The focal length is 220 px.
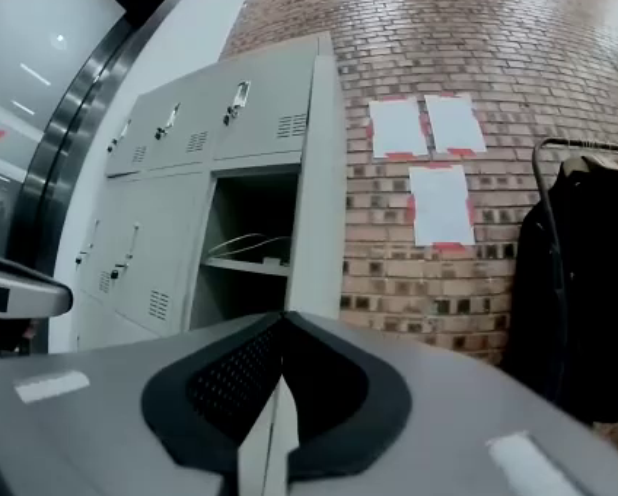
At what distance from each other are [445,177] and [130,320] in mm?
1113

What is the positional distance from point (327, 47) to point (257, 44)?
122.2cm

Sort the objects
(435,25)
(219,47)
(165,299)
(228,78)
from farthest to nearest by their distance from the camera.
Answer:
(219,47) > (435,25) > (228,78) > (165,299)

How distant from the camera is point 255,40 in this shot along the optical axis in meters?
1.171

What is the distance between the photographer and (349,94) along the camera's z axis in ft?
2.902

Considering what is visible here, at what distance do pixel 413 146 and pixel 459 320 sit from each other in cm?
64.5

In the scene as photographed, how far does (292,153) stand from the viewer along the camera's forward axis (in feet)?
1.444

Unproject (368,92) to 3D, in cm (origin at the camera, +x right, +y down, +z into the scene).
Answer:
(29.5, -71.2, 85.9)

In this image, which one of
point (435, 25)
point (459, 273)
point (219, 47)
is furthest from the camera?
point (219, 47)

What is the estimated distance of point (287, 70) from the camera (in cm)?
48.5

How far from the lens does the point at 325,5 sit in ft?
3.430

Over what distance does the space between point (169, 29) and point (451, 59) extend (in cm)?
160.7

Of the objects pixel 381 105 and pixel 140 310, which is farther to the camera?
pixel 381 105

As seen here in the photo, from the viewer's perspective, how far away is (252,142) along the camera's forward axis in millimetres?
475

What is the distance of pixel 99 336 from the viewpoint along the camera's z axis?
0.528 metres

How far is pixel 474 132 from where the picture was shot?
70.4 cm

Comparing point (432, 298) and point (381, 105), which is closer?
point (432, 298)

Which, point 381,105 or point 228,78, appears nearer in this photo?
point 228,78

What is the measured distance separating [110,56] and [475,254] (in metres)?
1.887

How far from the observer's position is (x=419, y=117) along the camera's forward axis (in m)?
0.778

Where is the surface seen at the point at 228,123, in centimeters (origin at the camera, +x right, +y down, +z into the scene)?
(-21.9, -33.5, 50.9)

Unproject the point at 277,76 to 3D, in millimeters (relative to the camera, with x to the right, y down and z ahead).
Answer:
(-81, -473, 492)

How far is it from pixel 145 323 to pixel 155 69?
1.227 m
